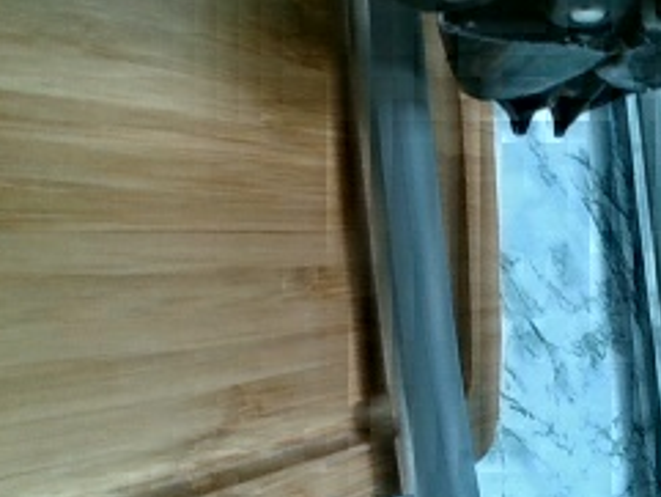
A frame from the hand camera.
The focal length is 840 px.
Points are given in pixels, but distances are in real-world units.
Input: distance between the spot at pixel x=648, y=133 and the spot at pixel x=9, y=188? Answer in a sentence.
Output: Between the spot at pixel x=648, y=133 and the spot at pixel x=9, y=188, the distance is 27.1 centimeters.
Input: For the spot at pixel x=333, y=369 and the spot at pixel x=648, y=133, which is farther from the camera? Answer in a sentence.
Output: For the spot at pixel x=333, y=369 versus the spot at pixel x=648, y=133, the deeper object is the spot at pixel x=648, y=133.
Input: Find out if the spot at pixel x=355, y=484 is farther than 9 centimeters from the camera
Output: Yes.
Input: What distance separates the spot at pixel x=418, y=421 from the camera? Answer in a sentence.
Output: The spot at pixel x=418, y=421 lies at roughly 17.8 centimeters from the camera.
Input: How much depth separates the spot at pixel x=9, y=188 from the spot at pixel x=281, y=39? Answer in a sentence.
Output: Relative to the camera, the spot at pixel x=281, y=39 is deeper than the spot at pixel x=9, y=188 by 4.7 centimeters.
Input: distance from camera to the spot at pixel x=218, y=193? Answer in a sentence.
Output: The camera sees the spot at pixel x=218, y=193 at a depth of 16.4 centimeters.
